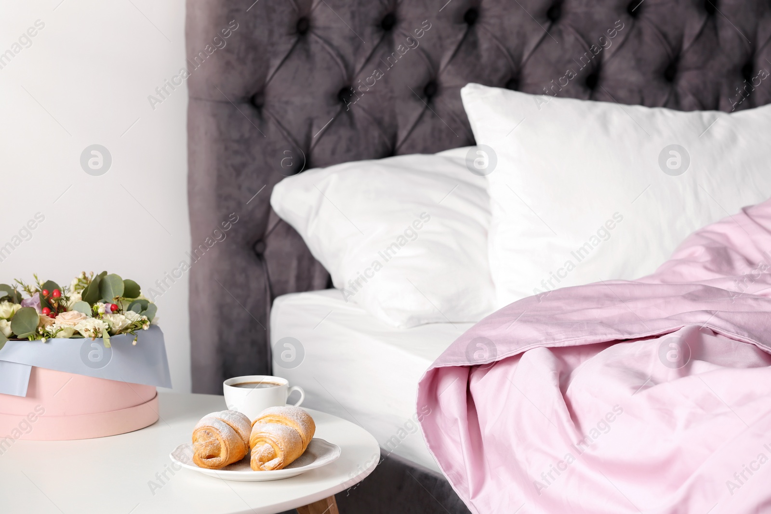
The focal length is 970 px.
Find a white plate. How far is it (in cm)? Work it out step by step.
Position in the image: (246, 471)
Opposite edges: (173, 461), (338, 456)
Apparent span = √((338 − 173)² + (461 − 456)²) = 165 px
Actual span ≈ 19.5 cm
Depth = focal length × actual span ÷ apparent span = 970 × 19.5 ÷ 165 = 114.6 cm
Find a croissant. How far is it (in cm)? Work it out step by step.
Position in the image: (280, 437)
Opposite edges: (251, 467), (304, 411)
Apparent span = √((304 − 251)² + (467 − 411)²) = 77 px
Actual span ≈ 9.1 cm
Depth = focal length × actual span ÷ apparent span = 970 × 9.1 ÷ 77 = 114.6 cm
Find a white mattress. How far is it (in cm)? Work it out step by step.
Position in the image: (360, 366)
Opposite edges: (275, 300), (437, 466)
Apparent span = √((437 − 275)² + (466 − 300)²) = 232 px
Actual span ≈ 35.9 cm
Depth = focal length × actual span ÷ apparent span = 970 × 35.9 ÷ 232 = 150.1 cm
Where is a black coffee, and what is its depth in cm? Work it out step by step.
Position in the image: (256, 385)
Opposite edges: (233, 385), (280, 385)
Apparent span = 280 − 233 = 47 px
Actual span ≈ 6.3 cm
Depth = focal length × actual span ÷ apparent span = 970 × 6.3 ÷ 47 = 130.0 cm
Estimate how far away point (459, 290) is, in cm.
154.7
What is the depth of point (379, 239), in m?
1.591
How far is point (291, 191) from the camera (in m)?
1.709
